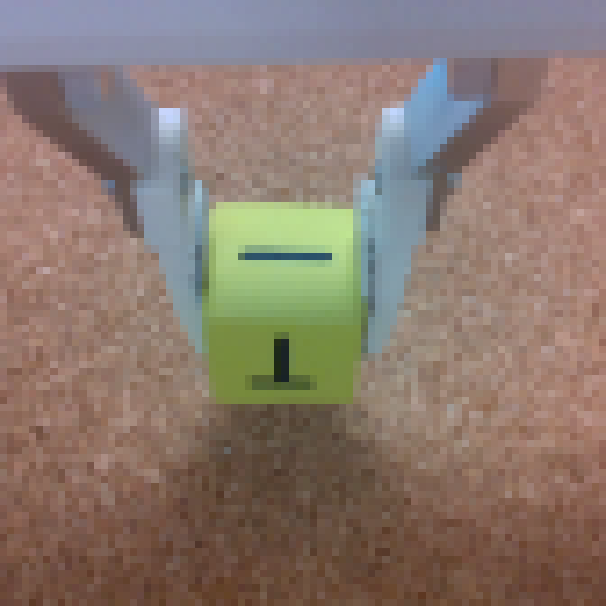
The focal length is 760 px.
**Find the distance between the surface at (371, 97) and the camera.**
312 millimetres

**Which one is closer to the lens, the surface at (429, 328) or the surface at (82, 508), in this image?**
The surface at (82, 508)

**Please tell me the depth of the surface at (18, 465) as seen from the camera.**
209 millimetres

